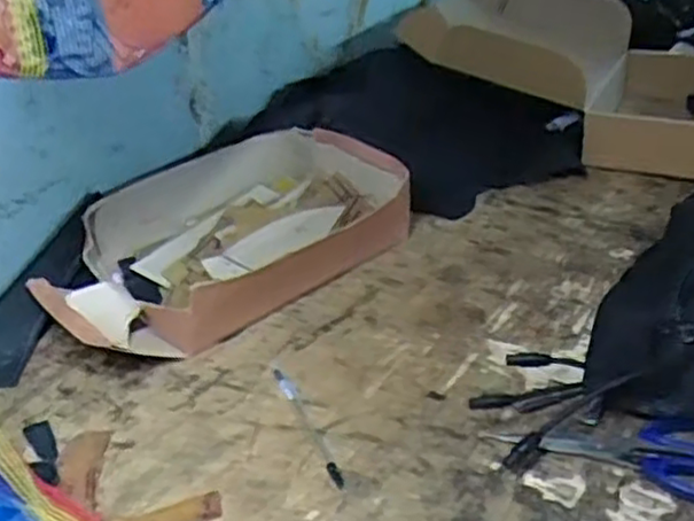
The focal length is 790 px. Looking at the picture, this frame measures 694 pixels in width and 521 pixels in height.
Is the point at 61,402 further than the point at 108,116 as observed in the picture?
No

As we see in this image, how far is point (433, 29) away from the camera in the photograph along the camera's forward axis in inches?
38.73

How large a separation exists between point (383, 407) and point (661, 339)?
0.218 metres

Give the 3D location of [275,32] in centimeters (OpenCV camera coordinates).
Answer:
(-8.8, -28.2, 98.3)

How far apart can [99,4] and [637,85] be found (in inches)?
29.91

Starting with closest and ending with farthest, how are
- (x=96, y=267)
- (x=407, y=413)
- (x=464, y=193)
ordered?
(x=407, y=413), (x=96, y=267), (x=464, y=193)

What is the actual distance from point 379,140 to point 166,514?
586mm

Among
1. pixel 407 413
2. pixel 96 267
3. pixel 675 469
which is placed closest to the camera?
pixel 675 469

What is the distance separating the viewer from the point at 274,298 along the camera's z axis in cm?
72.1

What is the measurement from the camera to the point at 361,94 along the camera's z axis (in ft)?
3.282

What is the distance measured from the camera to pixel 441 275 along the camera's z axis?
31.14 inches

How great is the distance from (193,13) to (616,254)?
18.69 inches

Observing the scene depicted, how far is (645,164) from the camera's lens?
92.3 centimetres

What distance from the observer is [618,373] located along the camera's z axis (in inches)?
22.75

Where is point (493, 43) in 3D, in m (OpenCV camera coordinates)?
(0.177, -0.261, 0.943)

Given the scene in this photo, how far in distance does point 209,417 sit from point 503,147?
54.2 centimetres

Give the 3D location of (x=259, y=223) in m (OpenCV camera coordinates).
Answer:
(-0.086, -0.037, 0.783)

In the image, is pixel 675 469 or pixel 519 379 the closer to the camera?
pixel 675 469

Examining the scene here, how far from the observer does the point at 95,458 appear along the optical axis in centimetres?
59.8

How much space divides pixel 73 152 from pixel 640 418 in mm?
561

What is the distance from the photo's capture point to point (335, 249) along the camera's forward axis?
0.731m

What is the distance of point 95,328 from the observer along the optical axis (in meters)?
0.664

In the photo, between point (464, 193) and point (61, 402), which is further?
point (464, 193)
